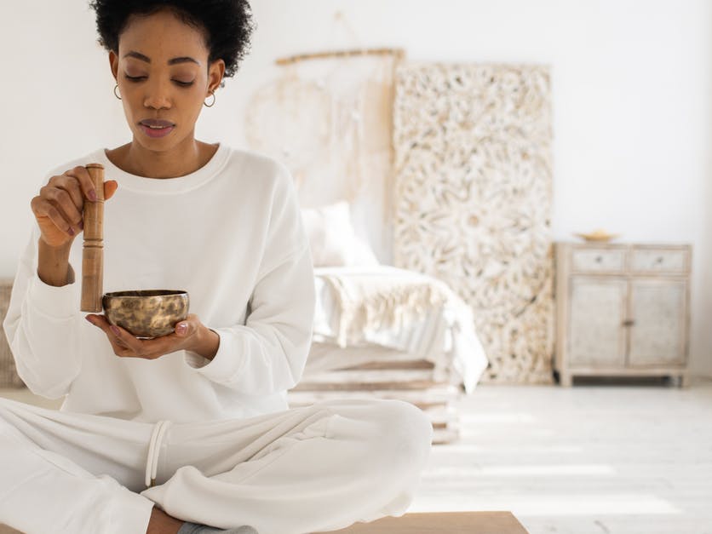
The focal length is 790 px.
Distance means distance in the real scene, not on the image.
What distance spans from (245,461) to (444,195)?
142 inches

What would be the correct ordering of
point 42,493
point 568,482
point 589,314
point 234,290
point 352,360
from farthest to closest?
point 589,314 → point 352,360 → point 568,482 → point 234,290 → point 42,493

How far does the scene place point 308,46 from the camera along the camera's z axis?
4921 mm

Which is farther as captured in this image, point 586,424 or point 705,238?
point 705,238

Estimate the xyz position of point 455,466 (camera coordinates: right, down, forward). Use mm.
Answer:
(371, 748, 2992)

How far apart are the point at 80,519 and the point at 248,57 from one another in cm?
399

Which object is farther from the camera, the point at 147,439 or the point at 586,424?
the point at 586,424

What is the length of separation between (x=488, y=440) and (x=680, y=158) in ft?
8.72

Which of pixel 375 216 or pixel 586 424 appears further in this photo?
pixel 375 216

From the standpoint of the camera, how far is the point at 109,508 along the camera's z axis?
1301 mm

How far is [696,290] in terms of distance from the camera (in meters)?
5.14

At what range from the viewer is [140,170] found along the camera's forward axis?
5.49 feet

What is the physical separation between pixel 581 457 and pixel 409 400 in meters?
0.73

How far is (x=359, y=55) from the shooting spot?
16.2 ft

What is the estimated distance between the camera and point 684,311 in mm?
4763

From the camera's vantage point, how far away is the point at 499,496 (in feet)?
8.58

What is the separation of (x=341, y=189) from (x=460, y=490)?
265cm

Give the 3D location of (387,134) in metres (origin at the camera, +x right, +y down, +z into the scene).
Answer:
(0.20, -0.83, 5.00)

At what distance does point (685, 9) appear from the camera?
5072 mm

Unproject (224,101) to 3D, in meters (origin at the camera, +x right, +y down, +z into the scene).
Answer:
(-0.82, -1.03, 4.90)

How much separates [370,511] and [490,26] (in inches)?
164

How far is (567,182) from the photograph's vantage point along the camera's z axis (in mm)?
5054

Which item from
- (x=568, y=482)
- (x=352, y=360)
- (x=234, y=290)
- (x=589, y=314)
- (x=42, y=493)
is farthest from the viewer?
(x=589, y=314)
